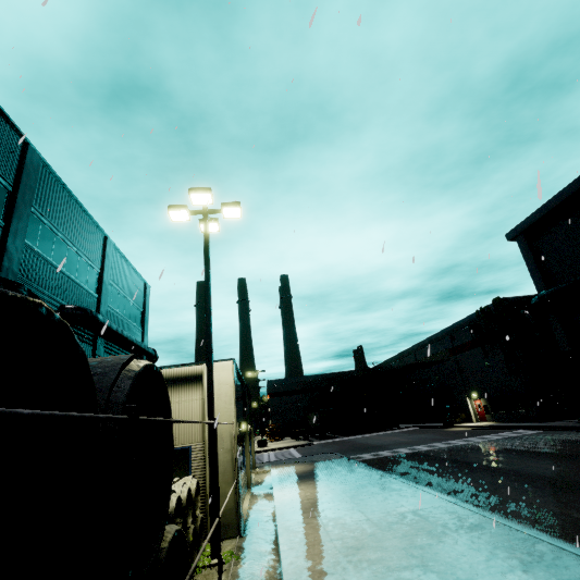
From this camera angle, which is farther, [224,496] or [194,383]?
[194,383]

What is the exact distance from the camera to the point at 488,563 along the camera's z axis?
627 centimetres

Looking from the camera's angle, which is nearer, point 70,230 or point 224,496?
point 224,496

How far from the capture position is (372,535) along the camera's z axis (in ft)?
27.8

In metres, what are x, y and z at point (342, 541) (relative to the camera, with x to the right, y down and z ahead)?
(1.24, 5.87, 8.41)

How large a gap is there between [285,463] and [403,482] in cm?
1410

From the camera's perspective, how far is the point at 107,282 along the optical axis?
21814 millimetres

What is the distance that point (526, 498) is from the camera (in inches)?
412

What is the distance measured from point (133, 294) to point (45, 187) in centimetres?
1188

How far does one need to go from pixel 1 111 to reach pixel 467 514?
20.4 meters

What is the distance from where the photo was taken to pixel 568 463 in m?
14.3

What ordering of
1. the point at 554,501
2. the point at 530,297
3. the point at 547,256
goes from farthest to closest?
the point at 530,297, the point at 547,256, the point at 554,501

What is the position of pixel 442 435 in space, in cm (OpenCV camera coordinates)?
(1423, 1351, 3265)

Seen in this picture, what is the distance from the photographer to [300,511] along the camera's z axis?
1162 centimetres

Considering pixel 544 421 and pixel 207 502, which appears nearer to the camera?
pixel 207 502

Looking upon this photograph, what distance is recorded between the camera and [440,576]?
607 cm

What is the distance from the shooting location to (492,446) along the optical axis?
21.6 m

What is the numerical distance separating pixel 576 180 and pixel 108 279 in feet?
105

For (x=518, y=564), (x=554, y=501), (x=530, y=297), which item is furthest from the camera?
(x=530, y=297)

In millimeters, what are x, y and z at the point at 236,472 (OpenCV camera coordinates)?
(-1606, 5557, 10961)

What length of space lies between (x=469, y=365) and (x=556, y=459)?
2526cm

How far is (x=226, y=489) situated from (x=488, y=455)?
1511cm

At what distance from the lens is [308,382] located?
71807 mm
